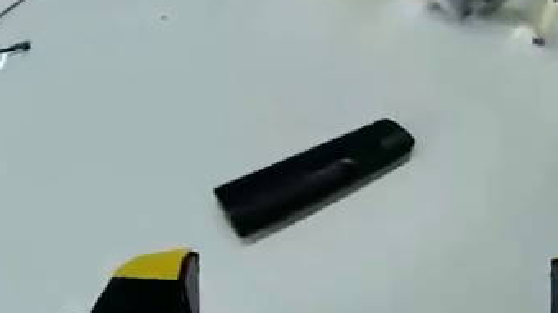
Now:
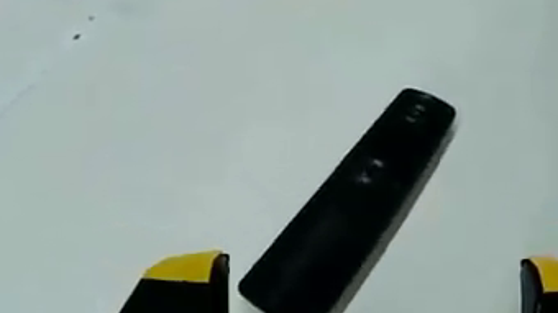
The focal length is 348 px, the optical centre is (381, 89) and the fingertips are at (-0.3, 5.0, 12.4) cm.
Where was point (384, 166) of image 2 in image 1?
[352, 163]
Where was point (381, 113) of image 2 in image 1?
[358, 128]
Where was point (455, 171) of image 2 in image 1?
[398, 184]
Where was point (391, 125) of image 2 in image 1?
[362, 137]
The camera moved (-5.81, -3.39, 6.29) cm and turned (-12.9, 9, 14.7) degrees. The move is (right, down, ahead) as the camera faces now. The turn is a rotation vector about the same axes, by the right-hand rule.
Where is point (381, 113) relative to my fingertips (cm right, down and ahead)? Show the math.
Same point in image 1: (358, 128)
Lens distortion: small
Without the rotation = (358, 128) rotated by (12.9, -9, -14.7) degrees = (303, 62)
Disparity in x = 303 − 381 = -78 px
Pixels from centre = 303 − 381 = -78 px
Depth = (focal length × move right − pixels from centre × move ahead) ÷ disparity = (348 × (-5.81) − (-78) × 6.29) ÷ (-78) = (-2021.88 − (-490.62)) ÷ (-78) = -1531.26 ÷ (-78) = 19.6 cm
Right of the camera = (x − centre x) × depth ÷ focal length = (381 − 381) × 19.6 ÷ 348 = 0.0 cm
Down from the camera = (y − centre y) × depth ÷ focal length = (113 − 89) × 19.6 ÷ 348 = 1.4 cm
Offset = (right, down, depth) − fingertips = (0.0, 1.4, 19.6) − (-0.3, 5.0, 12.4) = (0.3, -3.6, 7.2) cm
Between the fingers? no
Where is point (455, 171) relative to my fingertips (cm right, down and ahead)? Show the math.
Same point in image 1: (398, 184)
Lens distortion: small
Without the rotation = (398, 184) rotated by (12.9, -9, -14.7) degrees = (357, 104)
Disparity in x = 357 − 455 = -98 px
Pixels from centre = 357 − 381 = -24 px
Depth = (focal length × move right − pixels from centre × move ahead) ÷ disparity = (348 × (-5.81) − (-24) × 6.29) ÷ (-98) = (-2021.88 − (-150.96)) ÷ (-98) = -1870.92 ÷ (-98) = 19.1 cm
Right of the camera ≈ 4.2 cm
Down from the camera ≈ 4.7 cm
Offset = (right, down, depth) − fingertips = (4.2, 4.7, 19.1) − (-0.3, 5.0, 12.4) = (4.5, -0.3, 6.7) cm
Between the fingers? no
